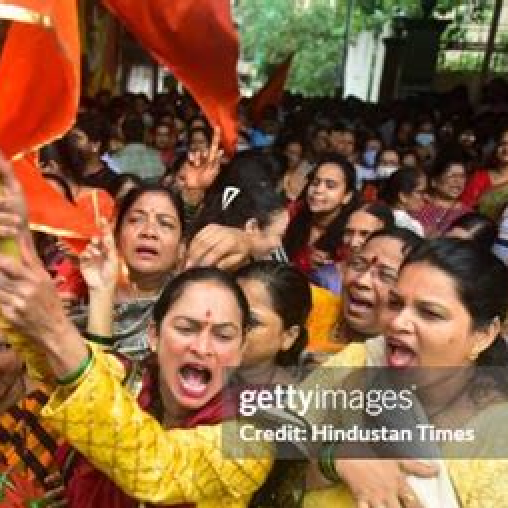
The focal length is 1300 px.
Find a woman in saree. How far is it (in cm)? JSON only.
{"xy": [143, 265], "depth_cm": 289.8}
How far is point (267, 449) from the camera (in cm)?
192.9
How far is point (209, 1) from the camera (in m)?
2.436
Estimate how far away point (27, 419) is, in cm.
221.5
